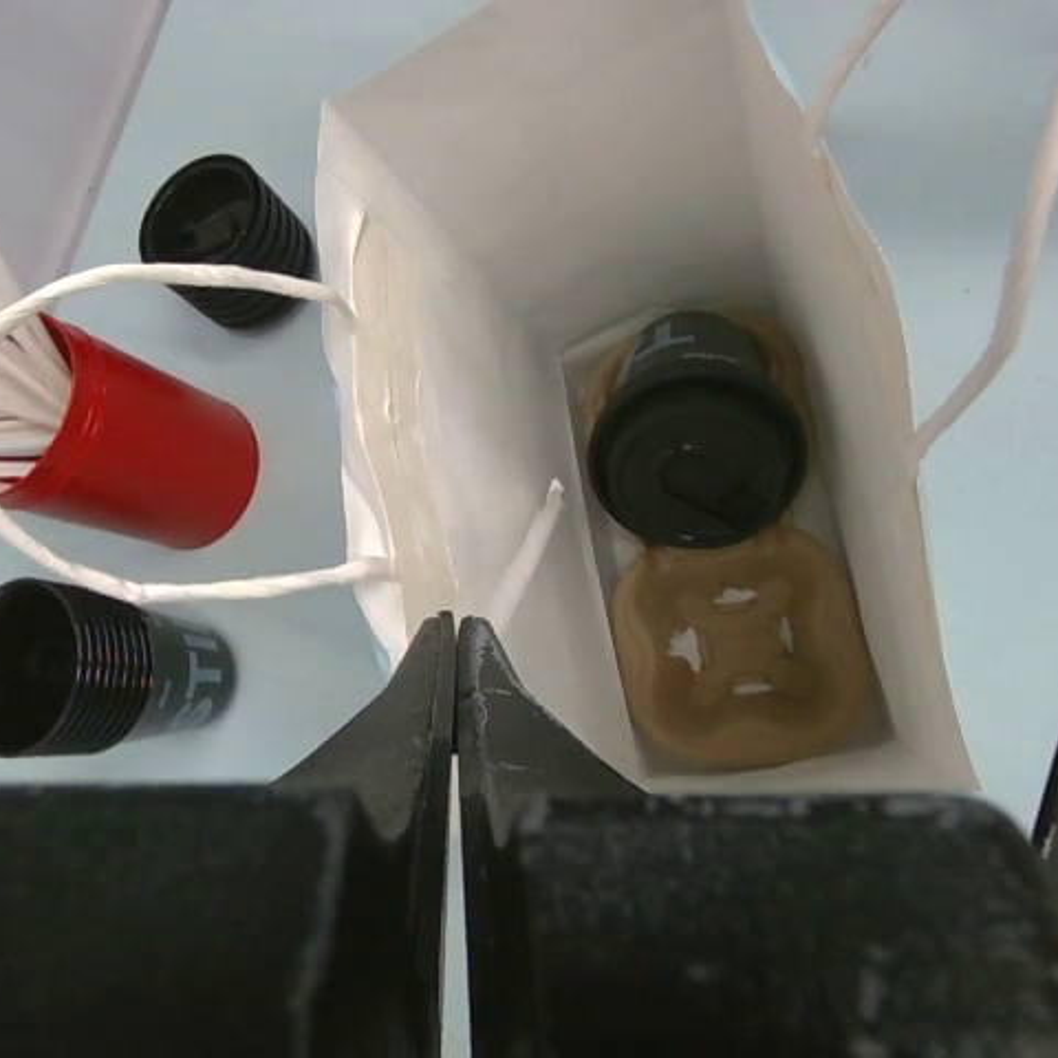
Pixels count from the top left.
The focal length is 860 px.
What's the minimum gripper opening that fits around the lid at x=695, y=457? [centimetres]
About 8.7 centimetres.
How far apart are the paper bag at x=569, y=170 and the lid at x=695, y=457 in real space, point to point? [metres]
About 0.121 metres.
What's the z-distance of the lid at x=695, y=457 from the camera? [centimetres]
About 34.7 centimetres.
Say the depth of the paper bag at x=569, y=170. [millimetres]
About 301 millimetres.
